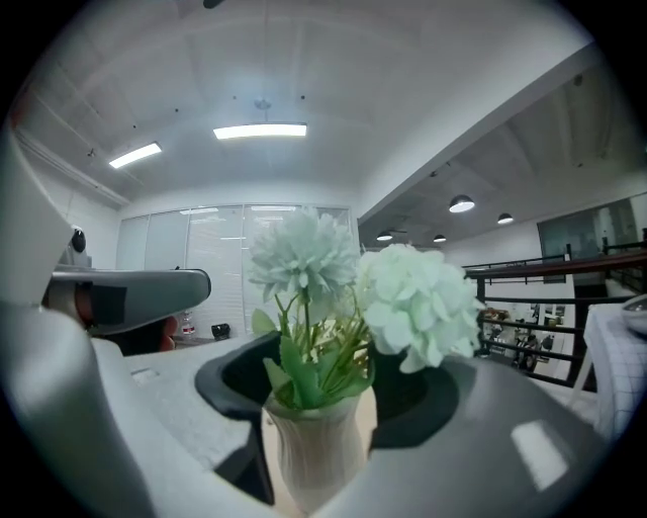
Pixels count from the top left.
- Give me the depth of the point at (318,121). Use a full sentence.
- The range from the camera to the point at (318,121) is 2.16 m.
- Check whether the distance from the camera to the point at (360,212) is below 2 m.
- nope
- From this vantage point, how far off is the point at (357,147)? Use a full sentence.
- The camera sees the point at (357,147) at a depth of 2.72 m.
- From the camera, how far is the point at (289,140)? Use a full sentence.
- The camera sees the point at (289,140) at a depth of 2.44 m.
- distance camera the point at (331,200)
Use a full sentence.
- The z-distance from the camera to the point at (331,200) is 3.06 m.
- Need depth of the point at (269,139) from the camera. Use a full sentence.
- The z-distance from the camera to the point at (269,139) is 2.34 m.
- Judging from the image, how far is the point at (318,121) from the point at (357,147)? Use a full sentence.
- The distance of the point at (318,121) from the point at (357,147) is about 0.96 m.
